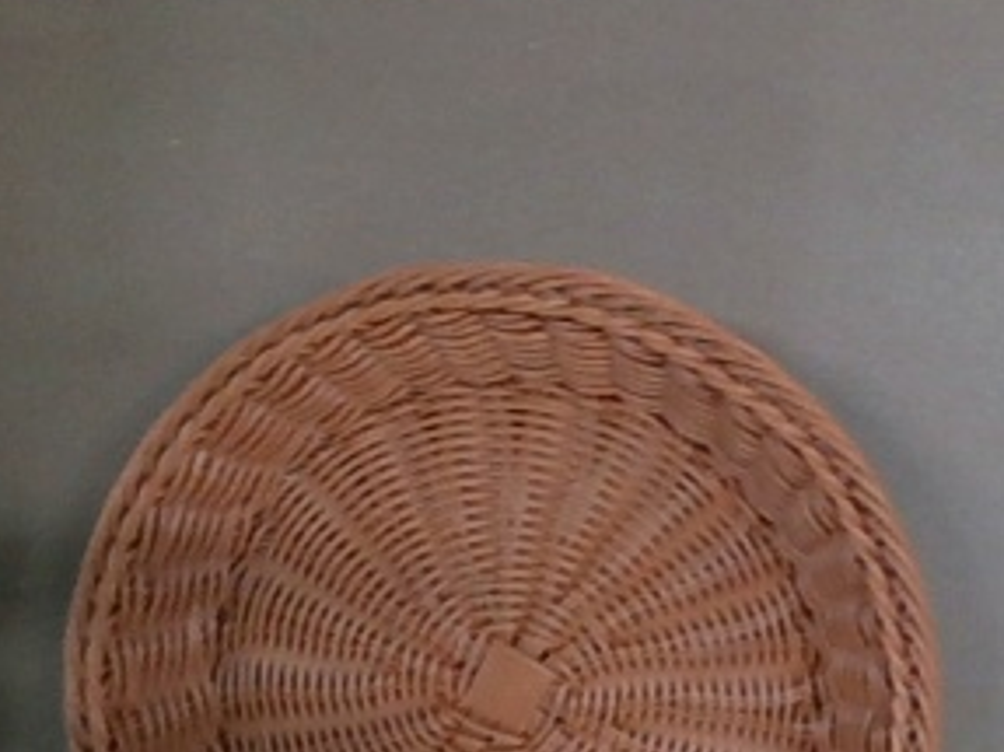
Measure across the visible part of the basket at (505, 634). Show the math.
Physical span ≈ 29.4 cm
Edge pixels: (68, 696), (935, 696)
Apparent span = 935 − 68 = 867 px
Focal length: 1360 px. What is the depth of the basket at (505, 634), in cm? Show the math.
Depth = focal length × physical span ÷ apparent span = 1360 × 29.4 ÷ 867 = 46.1 cm
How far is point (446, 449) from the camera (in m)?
0.489
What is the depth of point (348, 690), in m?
0.508
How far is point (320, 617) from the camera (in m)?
0.503
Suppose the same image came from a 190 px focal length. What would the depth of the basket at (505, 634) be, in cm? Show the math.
Depth = focal length × physical span ÷ apparent span = 190 × 29.4 ÷ 867 = 6.4 cm
